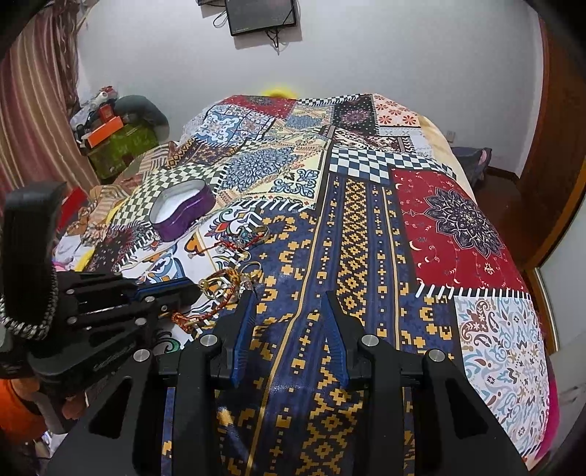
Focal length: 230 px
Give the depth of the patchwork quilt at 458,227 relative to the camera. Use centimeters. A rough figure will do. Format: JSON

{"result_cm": 19}

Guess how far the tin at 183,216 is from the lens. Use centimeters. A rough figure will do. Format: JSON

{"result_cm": 28}

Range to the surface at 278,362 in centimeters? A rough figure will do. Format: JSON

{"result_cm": 11}

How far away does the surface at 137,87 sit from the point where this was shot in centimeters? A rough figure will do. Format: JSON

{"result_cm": 118}

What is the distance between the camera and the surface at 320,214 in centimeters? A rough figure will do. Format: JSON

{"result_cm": 23}

